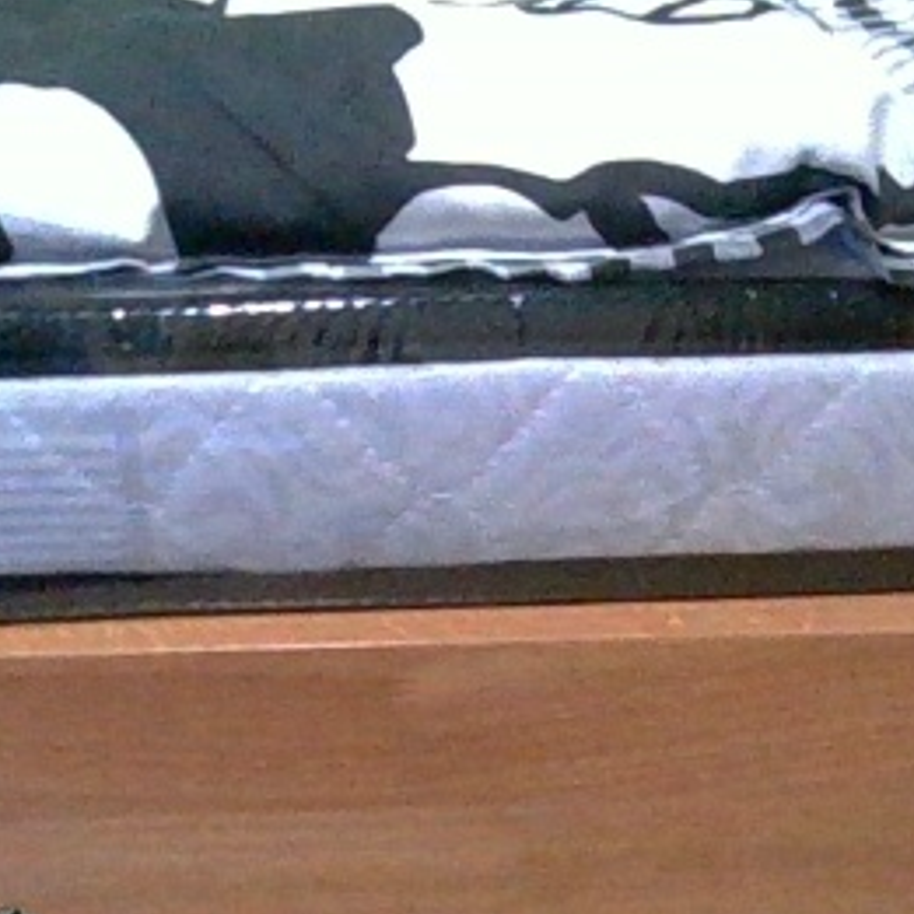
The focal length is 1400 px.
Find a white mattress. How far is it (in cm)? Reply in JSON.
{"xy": [579, 460], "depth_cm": 36.6}
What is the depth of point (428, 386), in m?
0.35
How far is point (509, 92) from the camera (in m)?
0.37
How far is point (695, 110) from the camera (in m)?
0.37
